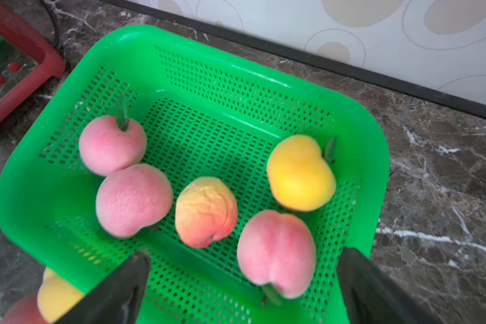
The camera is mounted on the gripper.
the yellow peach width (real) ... 7.3 cm
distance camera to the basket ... 20.7 cm
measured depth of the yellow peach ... 22.9 cm
